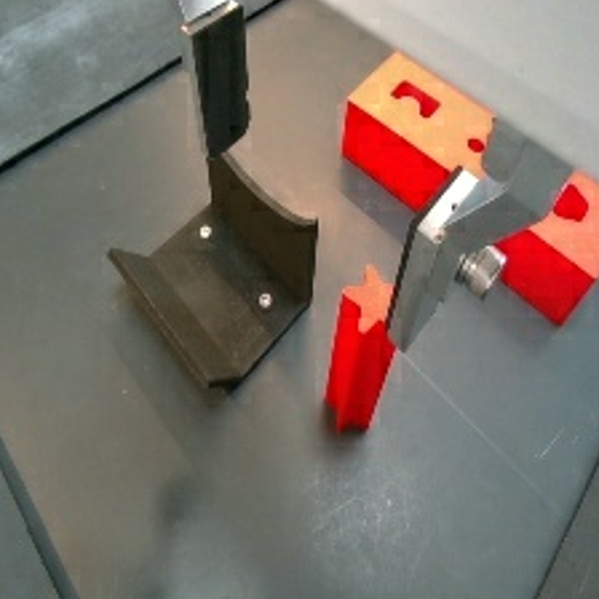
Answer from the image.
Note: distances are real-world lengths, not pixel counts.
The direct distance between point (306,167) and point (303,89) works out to 96 mm.
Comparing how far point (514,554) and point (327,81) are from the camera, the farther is point (327,81).
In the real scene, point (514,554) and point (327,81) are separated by 388 mm, point to point.
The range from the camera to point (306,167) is 414 mm.
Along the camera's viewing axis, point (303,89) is 469 mm out.
